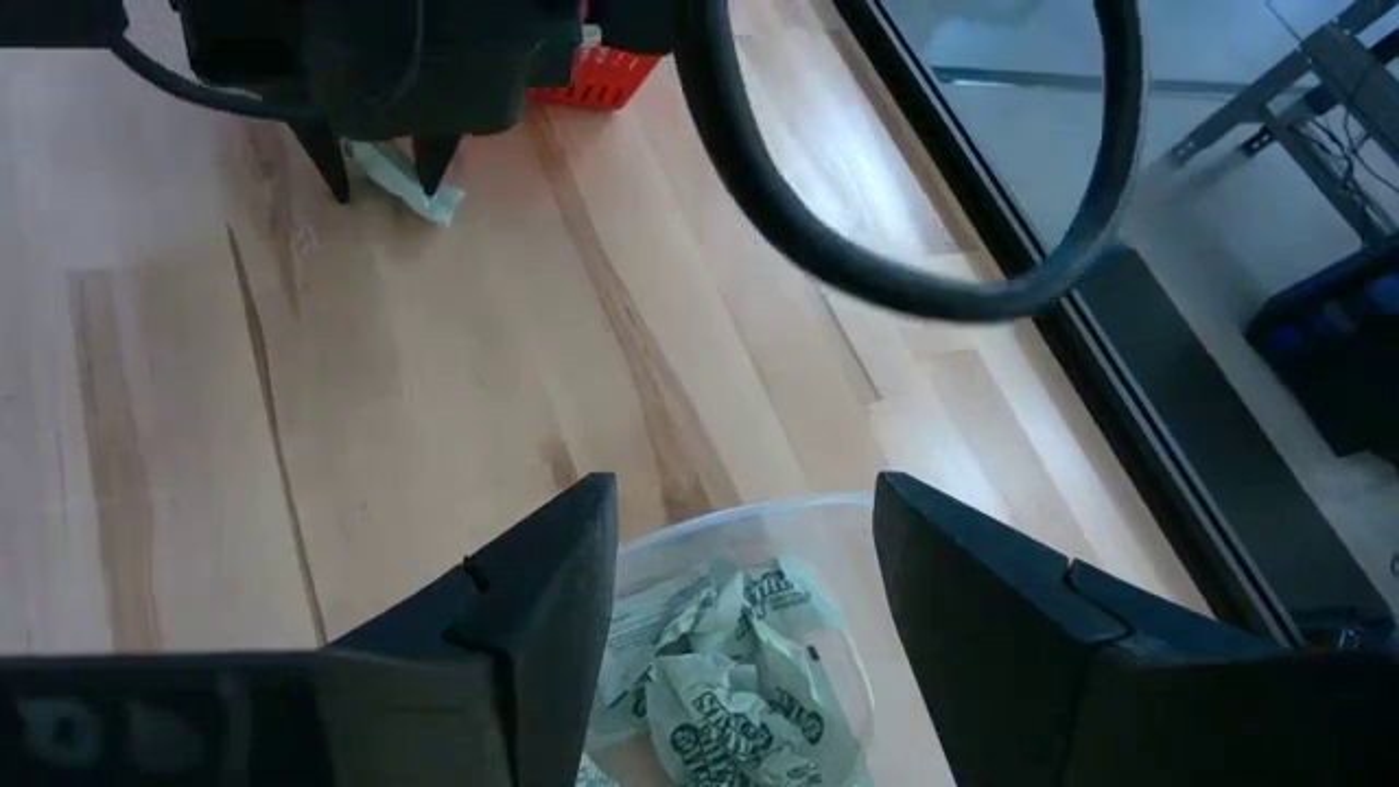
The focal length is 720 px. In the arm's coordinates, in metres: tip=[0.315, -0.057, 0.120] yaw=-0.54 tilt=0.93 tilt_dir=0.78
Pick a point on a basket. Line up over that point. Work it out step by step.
Basket: at (608, 73)
Spot straight below the gripper: (587, 660)
Error right in the picture ≈ -0.016 m, after correcting for the viewing angle (in raw pixels, the point is right of the landing spot)
Error up in the picture ≈ 0.232 m
Picture right, in the arm's axes = (cos(yaw), sin(yaw)) = (cos(-0.54), sin(-0.54)) = (0.858, -0.514)
Picture up, in the arm's axes = (-sin(yaw), cos(yaw)) = (0.514, 0.858)
Move = error right × picture right + error up × picture up = -0.016 × (0.858, -0.514) + 0.232 × (0.514, 0.858) = (0.106, 0.207) m
Target = tip + move = (0.315, -0.057) + (0.106, 0.207) = (0.421, 0.150) m
Distance to move = √(0.106² + 0.207²) = 0.233 m
Already lined up (within 0.02 m)? 0.233 ≥ 0.02, so no
